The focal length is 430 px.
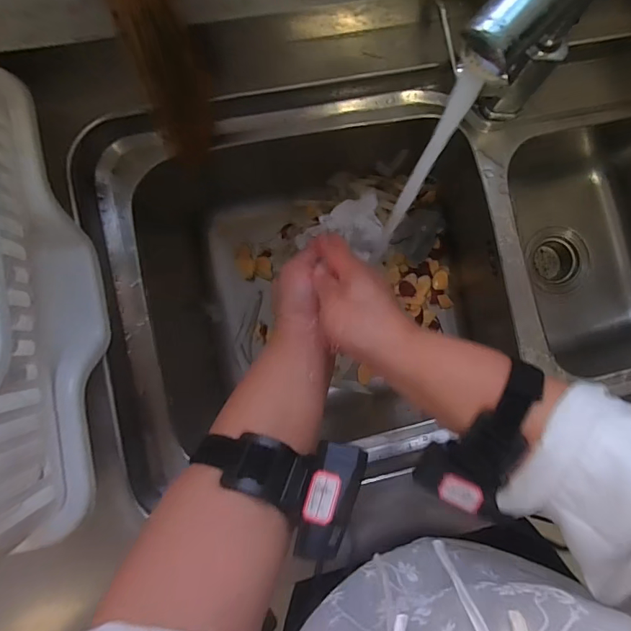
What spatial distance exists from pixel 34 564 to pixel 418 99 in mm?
682

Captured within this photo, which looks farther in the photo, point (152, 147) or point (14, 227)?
point (152, 147)

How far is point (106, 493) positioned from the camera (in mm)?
456

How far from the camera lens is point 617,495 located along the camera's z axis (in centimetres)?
22.0

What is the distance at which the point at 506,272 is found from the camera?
46.6 centimetres

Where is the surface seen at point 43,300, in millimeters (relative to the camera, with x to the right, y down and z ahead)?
(-229, -17, 424)

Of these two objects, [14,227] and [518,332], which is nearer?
[14,227]

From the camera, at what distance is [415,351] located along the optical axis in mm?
289

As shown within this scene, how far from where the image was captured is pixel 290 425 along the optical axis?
1.044 ft

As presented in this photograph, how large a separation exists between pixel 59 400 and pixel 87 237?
156 millimetres

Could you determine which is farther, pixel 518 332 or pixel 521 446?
pixel 518 332

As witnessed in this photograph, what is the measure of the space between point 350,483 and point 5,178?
14.74 inches

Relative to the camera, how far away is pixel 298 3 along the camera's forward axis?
39.2 centimetres

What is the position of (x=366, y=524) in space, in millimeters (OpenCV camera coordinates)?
(62, 222, 475)

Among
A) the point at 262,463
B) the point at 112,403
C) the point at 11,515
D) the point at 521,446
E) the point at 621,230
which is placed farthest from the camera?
the point at 621,230

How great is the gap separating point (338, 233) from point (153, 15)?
0.741 feet

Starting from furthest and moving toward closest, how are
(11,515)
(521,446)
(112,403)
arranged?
(112,403)
(11,515)
(521,446)

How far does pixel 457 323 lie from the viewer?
2.082ft

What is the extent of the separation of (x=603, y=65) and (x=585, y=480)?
0.539 metres

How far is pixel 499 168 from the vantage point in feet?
1.526

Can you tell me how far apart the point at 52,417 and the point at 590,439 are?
0.415 m

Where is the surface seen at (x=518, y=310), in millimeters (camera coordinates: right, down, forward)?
(241, -7, 466)

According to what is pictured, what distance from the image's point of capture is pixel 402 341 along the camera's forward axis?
293 mm
